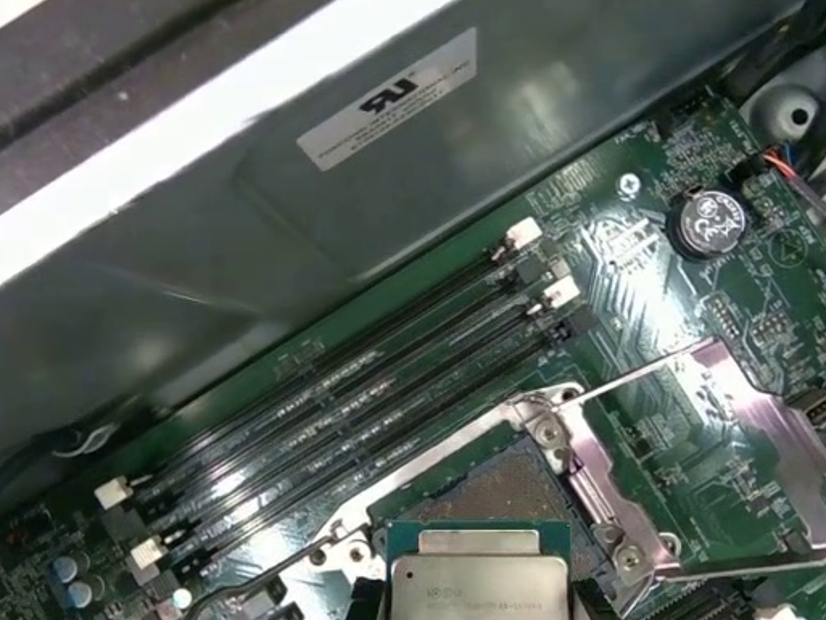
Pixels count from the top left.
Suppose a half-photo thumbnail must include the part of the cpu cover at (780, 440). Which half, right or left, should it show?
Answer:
right
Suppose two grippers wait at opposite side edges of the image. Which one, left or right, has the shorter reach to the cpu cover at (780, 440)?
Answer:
right
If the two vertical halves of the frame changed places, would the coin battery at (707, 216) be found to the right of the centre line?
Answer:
no
